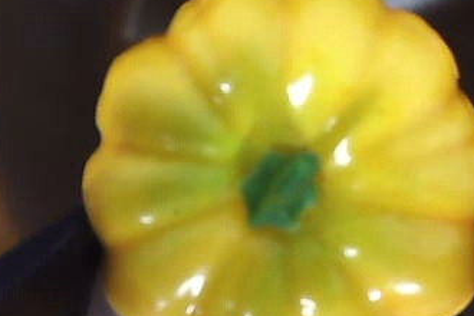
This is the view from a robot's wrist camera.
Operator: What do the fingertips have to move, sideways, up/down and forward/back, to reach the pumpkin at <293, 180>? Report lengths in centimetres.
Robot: 0.0 to the left, 2.2 up and 2.0 back
